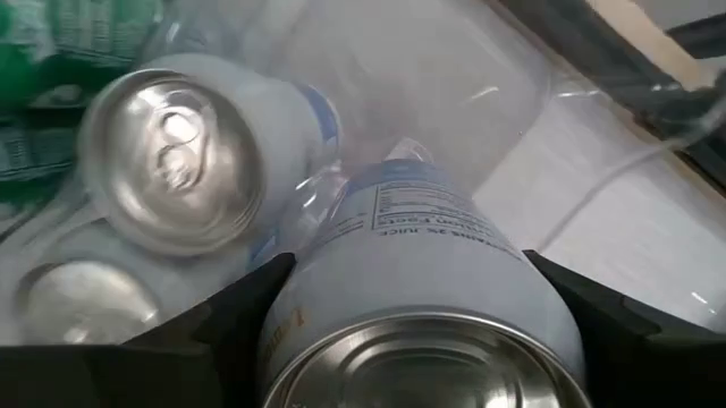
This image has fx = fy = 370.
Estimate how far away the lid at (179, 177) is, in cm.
11.9
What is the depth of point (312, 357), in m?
0.062
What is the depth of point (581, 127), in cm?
23.5
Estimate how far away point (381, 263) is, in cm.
6.7
